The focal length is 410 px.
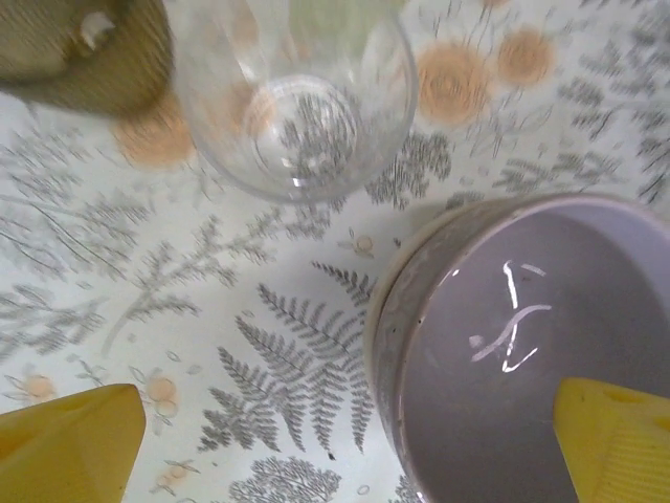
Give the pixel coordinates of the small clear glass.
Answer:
(293,115)

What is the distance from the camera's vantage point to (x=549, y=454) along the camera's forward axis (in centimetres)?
15.6

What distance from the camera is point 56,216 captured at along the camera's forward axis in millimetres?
194

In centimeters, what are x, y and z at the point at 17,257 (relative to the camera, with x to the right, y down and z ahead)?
(-15.4, 0.2, 19.4)

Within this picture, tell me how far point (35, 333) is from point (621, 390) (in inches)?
9.27

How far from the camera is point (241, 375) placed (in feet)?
0.677

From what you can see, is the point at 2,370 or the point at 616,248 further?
the point at 2,370

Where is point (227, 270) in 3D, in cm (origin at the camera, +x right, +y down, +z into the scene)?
(-5.5, 0.9, 20.3)

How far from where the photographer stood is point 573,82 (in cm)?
21.2

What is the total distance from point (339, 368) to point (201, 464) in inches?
3.39

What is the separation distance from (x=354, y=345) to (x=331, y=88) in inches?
5.11

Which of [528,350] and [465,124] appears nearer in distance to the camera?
[528,350]

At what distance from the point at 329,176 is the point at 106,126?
10.9cm

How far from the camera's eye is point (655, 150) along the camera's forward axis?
0.218 m

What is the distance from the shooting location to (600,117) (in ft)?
0.703

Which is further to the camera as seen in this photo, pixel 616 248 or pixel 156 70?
pixel 156 70

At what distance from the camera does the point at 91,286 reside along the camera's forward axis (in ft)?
0.648

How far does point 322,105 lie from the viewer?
0.202 m
